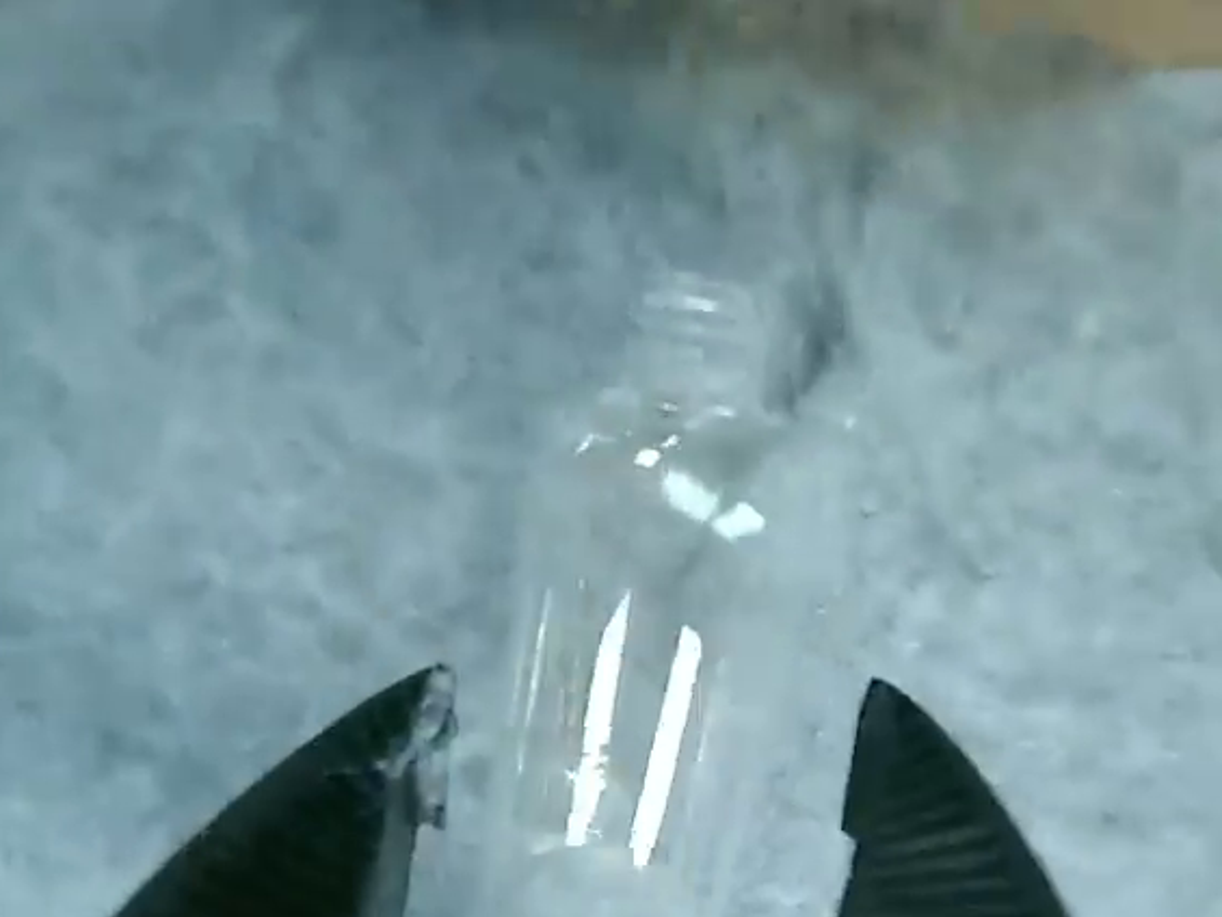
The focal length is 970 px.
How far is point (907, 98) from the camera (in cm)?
13.8
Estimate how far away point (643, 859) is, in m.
0.185
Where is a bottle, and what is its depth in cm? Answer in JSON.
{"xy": [623, 783], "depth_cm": 17.9}
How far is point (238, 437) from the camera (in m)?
0.157
